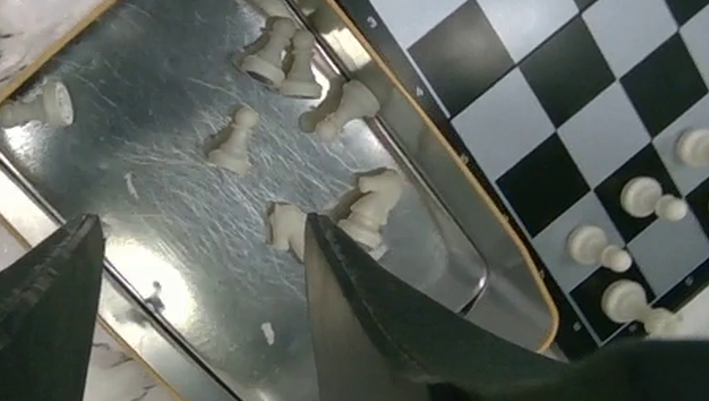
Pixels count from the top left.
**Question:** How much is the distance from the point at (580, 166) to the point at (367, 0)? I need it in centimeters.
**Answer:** 11.2

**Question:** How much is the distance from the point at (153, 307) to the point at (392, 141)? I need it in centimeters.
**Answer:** 11.0

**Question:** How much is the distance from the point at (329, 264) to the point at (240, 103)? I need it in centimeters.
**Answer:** 14.3

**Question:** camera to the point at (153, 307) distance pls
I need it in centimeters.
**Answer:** 25.3

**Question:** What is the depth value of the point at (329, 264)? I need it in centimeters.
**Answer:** 11.4

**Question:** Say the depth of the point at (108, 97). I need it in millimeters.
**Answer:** 226

